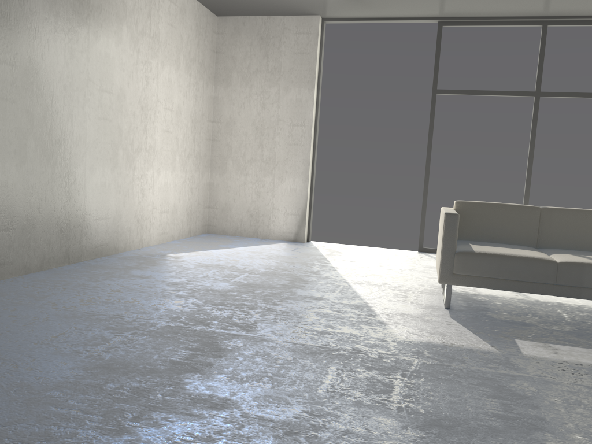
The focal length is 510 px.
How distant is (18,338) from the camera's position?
2.16m

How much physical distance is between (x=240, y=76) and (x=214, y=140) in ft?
2.56

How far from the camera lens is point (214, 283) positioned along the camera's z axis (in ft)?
11.3

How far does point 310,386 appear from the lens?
1.87 metres

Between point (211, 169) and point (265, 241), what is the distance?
1116 mm

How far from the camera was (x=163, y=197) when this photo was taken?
16.5 ft

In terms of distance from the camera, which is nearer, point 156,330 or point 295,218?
point 156,330

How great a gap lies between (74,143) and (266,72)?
2.68 metres

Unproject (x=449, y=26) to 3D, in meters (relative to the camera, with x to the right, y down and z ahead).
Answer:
(1.62, -2.07, 5.42)

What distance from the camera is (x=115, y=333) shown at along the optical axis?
230 cm

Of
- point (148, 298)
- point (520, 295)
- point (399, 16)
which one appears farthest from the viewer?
point (399, 16)

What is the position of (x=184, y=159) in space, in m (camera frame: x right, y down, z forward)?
(-1.17, -0.65, 5.38)

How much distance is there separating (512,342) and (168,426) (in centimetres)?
179

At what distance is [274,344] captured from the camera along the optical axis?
229cm

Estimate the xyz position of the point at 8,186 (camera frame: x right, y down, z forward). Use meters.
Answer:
(-1.76, -0.22, 3.14)

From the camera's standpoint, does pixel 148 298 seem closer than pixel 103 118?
Yes

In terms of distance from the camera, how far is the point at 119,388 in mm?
1748

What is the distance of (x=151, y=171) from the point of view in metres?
4.75

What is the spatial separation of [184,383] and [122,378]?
224 mm

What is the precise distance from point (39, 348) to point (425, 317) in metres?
1.98

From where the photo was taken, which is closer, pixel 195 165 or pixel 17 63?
pixel 17 63

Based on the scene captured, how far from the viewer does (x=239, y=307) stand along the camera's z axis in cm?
287

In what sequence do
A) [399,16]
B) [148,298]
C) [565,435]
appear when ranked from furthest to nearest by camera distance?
[399,16]
[148,298]
[565,435]
